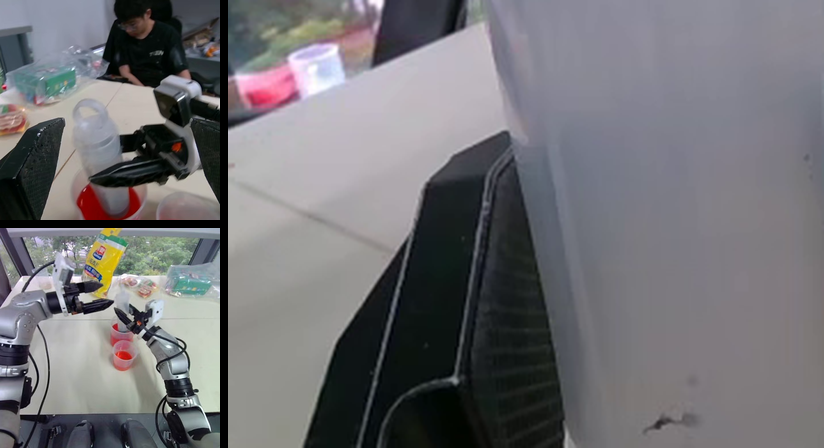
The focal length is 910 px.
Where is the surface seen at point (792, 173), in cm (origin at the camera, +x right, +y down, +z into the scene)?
(2.4, -0.4, 8.0)

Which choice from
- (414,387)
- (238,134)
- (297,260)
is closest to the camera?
(414,387)

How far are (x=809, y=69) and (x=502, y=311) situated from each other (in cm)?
3.4

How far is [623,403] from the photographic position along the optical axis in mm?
89

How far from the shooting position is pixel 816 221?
0.082m

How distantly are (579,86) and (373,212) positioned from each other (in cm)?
42.1

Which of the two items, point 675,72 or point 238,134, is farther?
point 238,134

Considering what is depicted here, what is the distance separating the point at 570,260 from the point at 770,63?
0.026 meters

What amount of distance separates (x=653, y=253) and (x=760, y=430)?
0.021m

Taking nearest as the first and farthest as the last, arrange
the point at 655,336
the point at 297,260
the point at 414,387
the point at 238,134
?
the point at 414,387
the point at 655,336
the point at 297,260
the point at 238,134

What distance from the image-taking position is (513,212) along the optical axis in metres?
0.087

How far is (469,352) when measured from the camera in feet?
0.220

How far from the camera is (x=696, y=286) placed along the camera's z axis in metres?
0.083

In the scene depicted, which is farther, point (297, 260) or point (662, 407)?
point (297, 260)

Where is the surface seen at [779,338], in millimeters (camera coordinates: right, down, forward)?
(24, 11, 84)

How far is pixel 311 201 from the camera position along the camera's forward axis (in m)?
0.516

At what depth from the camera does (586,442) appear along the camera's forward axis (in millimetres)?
93

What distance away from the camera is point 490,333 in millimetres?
71

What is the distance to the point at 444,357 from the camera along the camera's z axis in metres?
0.066

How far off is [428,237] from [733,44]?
0.031m

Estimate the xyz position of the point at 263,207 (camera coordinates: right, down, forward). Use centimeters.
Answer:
(-14.5, -1.0, 51.5)

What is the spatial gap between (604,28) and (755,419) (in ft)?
0.130

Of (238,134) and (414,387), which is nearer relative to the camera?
(414,387)
